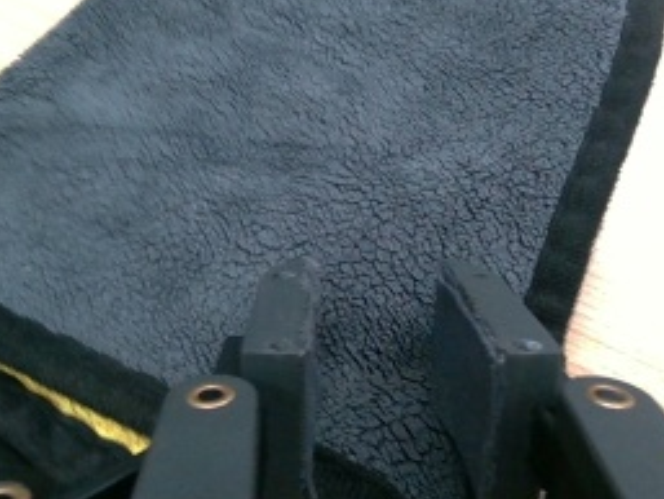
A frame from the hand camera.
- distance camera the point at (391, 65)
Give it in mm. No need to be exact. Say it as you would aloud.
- one hundred seventy-seven millimetres
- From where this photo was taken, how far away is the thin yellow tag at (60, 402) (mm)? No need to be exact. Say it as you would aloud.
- one hundred two millimetres
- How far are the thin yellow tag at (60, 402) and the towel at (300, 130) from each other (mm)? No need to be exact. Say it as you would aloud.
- ninety-six millimetres
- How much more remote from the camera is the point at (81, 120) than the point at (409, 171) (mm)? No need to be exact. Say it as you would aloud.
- twenty-seven millimetres
